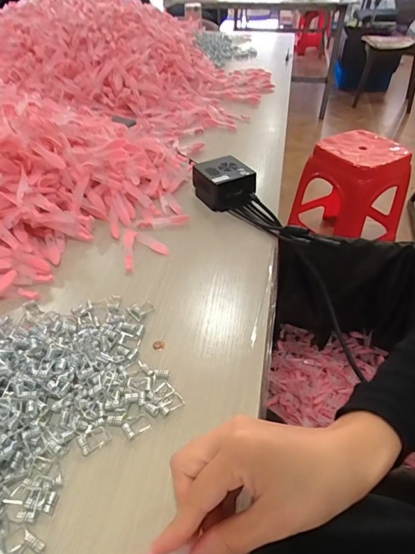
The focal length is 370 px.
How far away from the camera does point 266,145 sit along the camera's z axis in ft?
2.487

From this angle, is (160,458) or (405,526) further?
(405,526)

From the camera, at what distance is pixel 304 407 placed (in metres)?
1.007

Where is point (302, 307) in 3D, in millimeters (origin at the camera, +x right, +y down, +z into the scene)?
(295, 95, 1159)

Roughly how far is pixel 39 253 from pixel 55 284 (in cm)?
5.1

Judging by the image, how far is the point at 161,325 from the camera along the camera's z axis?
0.401m

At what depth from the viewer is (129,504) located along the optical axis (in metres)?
0.271

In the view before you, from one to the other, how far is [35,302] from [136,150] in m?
0.298

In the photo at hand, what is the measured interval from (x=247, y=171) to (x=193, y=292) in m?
0.228

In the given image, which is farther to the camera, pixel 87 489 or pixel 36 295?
pixel 36 295

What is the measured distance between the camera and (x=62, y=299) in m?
0.432

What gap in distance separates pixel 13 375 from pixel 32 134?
35.5 centimetres

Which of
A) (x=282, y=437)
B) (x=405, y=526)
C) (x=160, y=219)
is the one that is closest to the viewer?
(x=282, y=437)

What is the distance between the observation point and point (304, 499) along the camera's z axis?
8.35 inches

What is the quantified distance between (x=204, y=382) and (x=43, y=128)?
42.6cm

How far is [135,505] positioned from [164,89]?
0.851m

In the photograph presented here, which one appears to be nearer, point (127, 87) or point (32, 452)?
point (32, 452)

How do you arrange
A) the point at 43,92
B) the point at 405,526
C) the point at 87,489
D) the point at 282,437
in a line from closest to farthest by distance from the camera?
1. the point at 282,437
2. the point at 87,489
3. the point at 405,526
4. the point at 43,92

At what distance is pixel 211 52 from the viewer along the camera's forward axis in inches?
47.29

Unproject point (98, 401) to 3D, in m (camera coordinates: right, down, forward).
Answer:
(-0.096, 0.109, 0.325)

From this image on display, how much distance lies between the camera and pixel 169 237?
0.514 meters

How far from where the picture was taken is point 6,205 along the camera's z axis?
1.544 ft

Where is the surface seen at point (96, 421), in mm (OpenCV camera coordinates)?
(-94, 122, 313)
